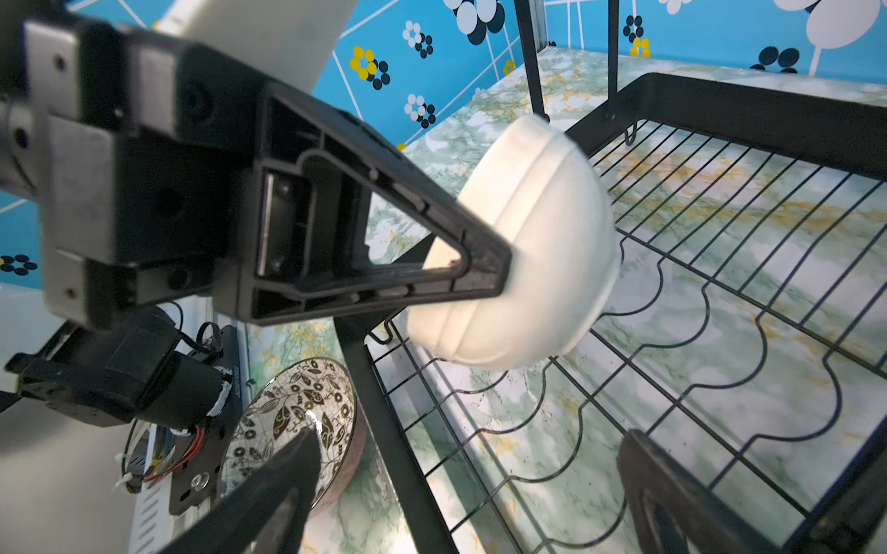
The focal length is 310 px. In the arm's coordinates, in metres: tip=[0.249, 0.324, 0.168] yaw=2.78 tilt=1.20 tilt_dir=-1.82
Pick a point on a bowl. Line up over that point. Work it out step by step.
Bowl: pixel (528, 249)
Going straight down, the gripper lands at: (528, 511)
Error right in the picture ≈ 0.030 m
Error up in the picture ≈ 0.050 m
Picture right, in the arm's axes = (cos(yaw), sin(yaw)) = (cos(2.78), sin(2.78)) = (-0.935, 0.354)
Picture up, in the arm's axes = (-sin(yaw), cos(yaw)) = (-0.354, -0.935)
Move = error right · picture right + error up · picture up = 0.030 · (-0.935, 0.354) + 0.050 · (-0.354, -0.935) = (-0.046, -0.036) m
Goal = tip + move = (0.249, 0.324) + (-0.046, -0.036) = (0.203, 0.288) m
Distance to move = √((-0.046)² + (-0.036)²) = 0.058 m
Already lined up (within 0.02 m)? 0.058 ≥ 0.02, so no
